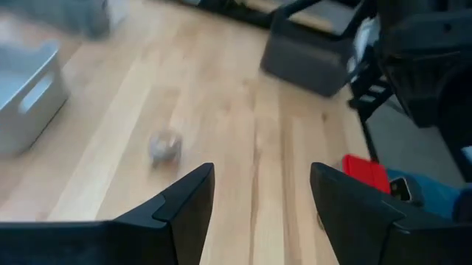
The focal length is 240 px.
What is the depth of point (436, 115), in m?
0.231
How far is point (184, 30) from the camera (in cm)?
52.7
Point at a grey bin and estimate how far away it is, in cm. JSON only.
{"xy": [33, 94], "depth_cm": 27.4}
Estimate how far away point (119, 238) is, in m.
0.037
